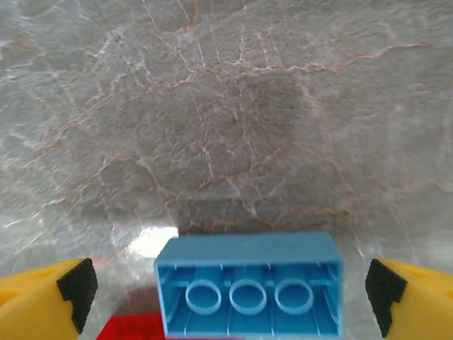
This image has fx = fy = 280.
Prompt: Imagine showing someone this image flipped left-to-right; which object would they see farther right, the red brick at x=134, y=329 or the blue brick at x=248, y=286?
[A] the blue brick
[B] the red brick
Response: B

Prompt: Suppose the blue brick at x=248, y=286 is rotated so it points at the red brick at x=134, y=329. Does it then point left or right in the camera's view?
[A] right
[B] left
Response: B

